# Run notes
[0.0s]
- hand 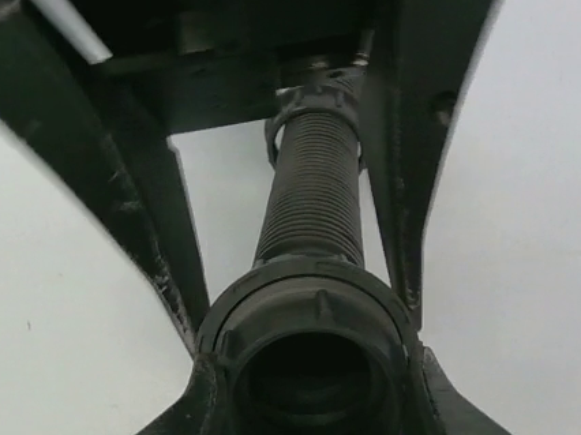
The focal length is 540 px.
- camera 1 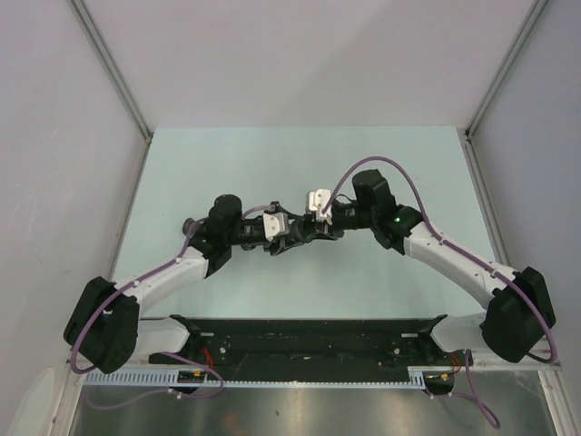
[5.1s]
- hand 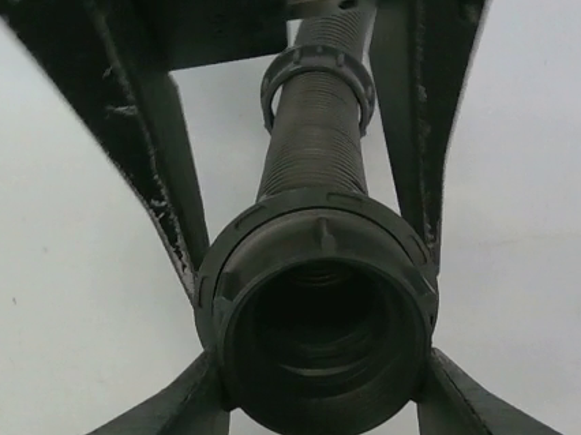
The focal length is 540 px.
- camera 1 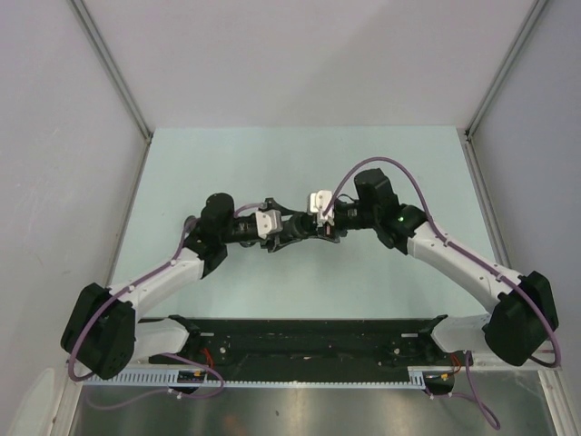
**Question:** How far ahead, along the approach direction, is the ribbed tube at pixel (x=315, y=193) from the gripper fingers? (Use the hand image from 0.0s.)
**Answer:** The remaining forward travel before the fingers are even with the ribbed tube at pixel (x=315, y=193) is 3.1 in.

